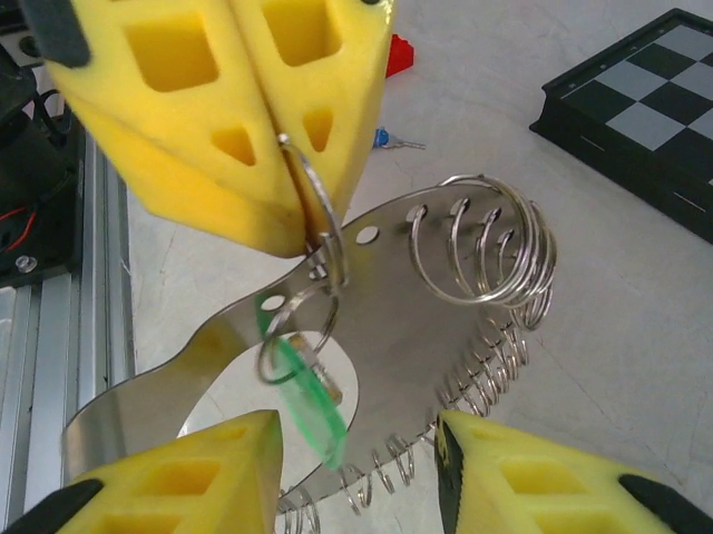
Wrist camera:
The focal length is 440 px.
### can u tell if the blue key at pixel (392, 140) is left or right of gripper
Easy: right.

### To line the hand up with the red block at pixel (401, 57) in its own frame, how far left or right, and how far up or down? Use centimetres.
It's 4.7 cm to the right and 7.0 cm up in the gripper's frame.

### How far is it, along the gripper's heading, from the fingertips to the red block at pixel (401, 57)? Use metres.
Close to 0.422 m.

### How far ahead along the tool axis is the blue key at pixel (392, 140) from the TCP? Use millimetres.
Close to 334 mm.

